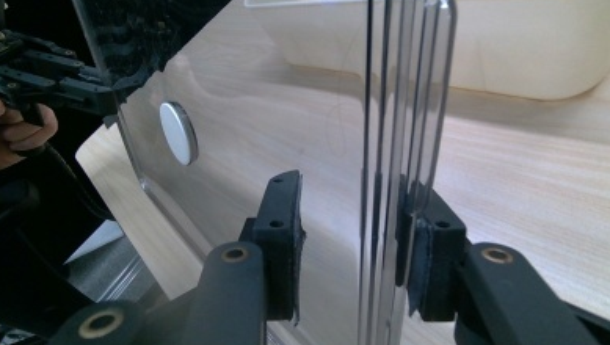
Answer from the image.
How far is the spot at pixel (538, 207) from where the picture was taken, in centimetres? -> 16.9cm from the camera.
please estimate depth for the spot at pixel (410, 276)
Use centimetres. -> Its depth is about 8.6cm.
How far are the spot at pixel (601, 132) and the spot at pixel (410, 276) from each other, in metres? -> Close to 0.166m.
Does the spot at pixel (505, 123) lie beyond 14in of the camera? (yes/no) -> No.
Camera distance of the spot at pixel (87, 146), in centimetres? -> 52.3cm, roughly.
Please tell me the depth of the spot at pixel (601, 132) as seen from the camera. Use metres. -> The camera is 0.176m from the spot at pixel (601, 132).
